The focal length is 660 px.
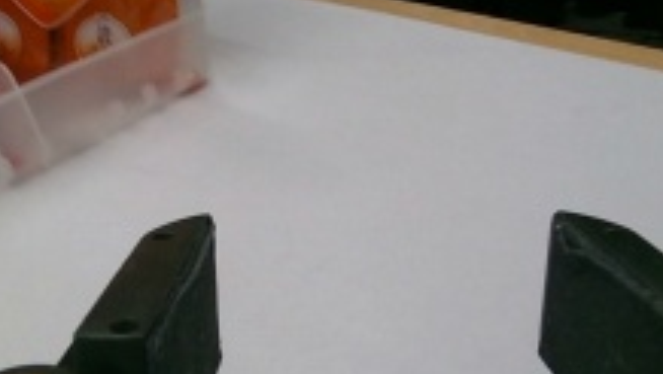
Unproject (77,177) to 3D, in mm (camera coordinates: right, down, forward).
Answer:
(-142, -5, 369)

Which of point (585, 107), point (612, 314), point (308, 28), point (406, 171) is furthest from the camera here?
point (308, 28)

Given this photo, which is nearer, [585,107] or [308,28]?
[585,107]

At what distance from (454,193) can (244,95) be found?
0.566ft

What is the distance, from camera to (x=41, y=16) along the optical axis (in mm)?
411

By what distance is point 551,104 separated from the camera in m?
0.382

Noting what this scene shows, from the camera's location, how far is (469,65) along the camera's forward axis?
435mm

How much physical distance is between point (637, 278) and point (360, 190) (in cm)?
25.3

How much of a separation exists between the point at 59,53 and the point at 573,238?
0.395m

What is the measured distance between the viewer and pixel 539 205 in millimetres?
306

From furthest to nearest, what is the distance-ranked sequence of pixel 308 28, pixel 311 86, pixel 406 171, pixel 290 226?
pixel 308 28 → pixel 311 86 → pixel 406 171 → pixel 290 226

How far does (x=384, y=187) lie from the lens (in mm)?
332

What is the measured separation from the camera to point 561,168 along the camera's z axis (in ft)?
1.081

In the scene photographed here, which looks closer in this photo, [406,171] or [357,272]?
[357,272]

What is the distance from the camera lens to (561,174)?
1.065ft

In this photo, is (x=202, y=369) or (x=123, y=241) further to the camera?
(x=123, y=241)

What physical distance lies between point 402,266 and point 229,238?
83 millimetres

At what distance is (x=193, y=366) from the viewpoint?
84mm

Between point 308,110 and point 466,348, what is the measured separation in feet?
0.681

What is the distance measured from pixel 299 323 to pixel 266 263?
0.138ft

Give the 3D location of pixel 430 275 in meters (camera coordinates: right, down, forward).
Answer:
(0.041, 0.037, 0.275)

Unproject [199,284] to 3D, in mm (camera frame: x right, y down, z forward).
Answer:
(-18, 13, 87)

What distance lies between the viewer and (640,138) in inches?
13.58
